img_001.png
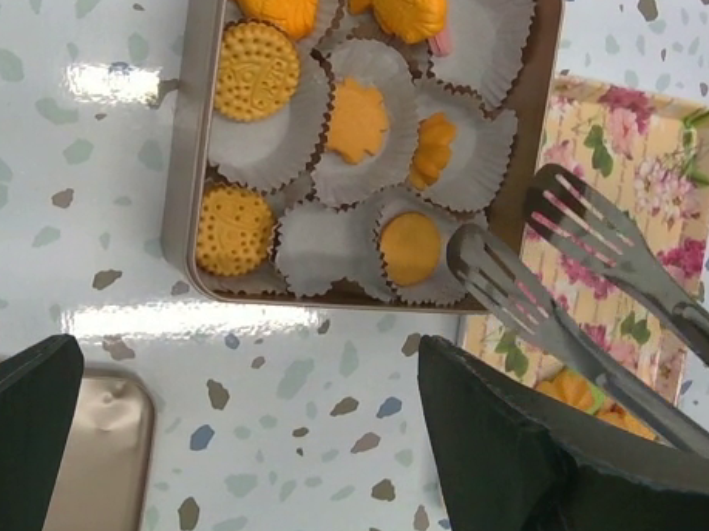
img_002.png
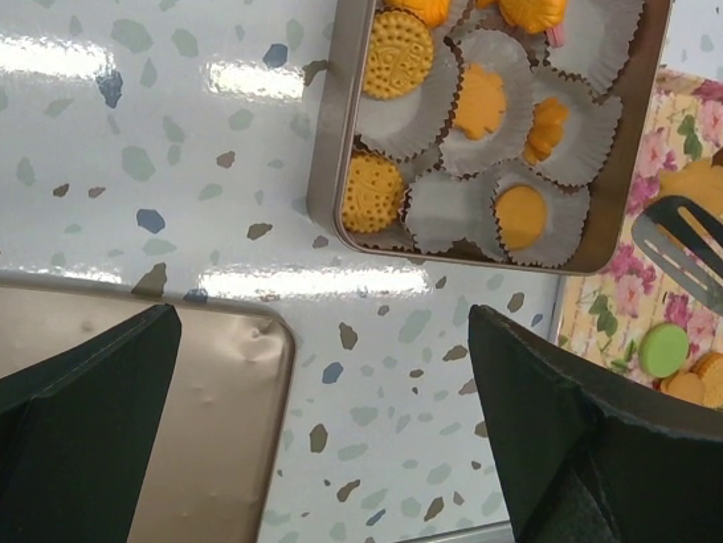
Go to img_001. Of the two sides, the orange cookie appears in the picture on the left.
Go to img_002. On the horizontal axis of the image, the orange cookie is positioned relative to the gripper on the right.
